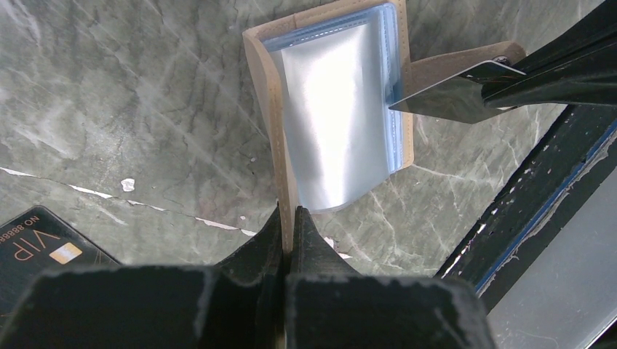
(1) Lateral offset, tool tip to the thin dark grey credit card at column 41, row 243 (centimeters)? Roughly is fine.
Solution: 12 left
